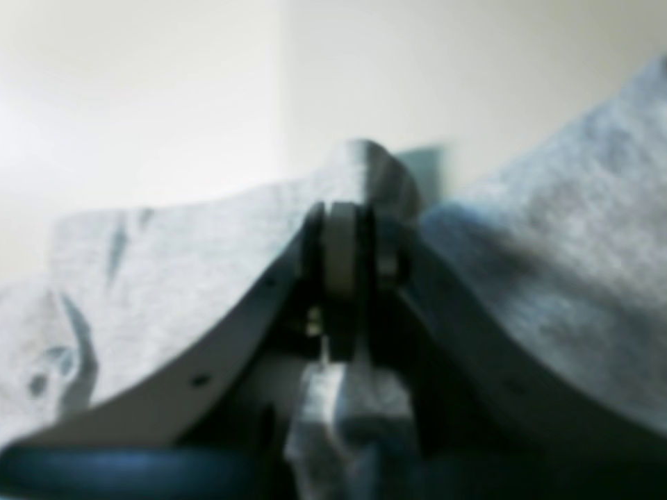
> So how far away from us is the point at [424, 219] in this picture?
Estimated at 11.4 cm.
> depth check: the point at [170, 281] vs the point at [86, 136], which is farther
The point at [86, 136] is the more distant one.
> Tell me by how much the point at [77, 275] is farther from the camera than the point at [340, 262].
My estimate is 6.9 cm.
